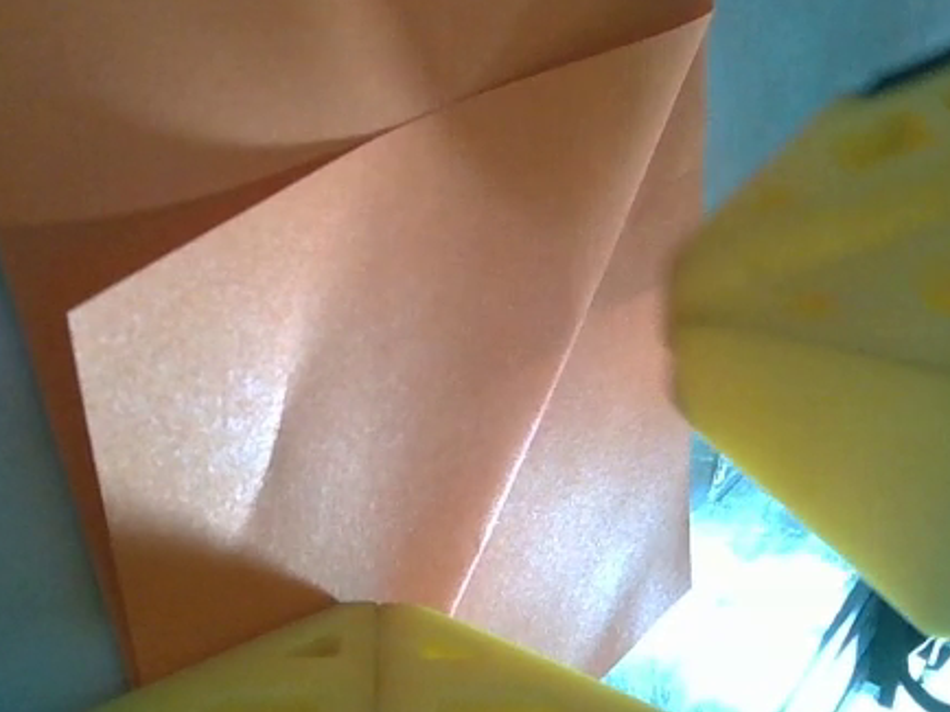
(1) Find the gripper-frame vertical offset from the pointing axis to the paper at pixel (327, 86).
1. up 2.3 inches
2. down 2.3 inches
Solution: 1
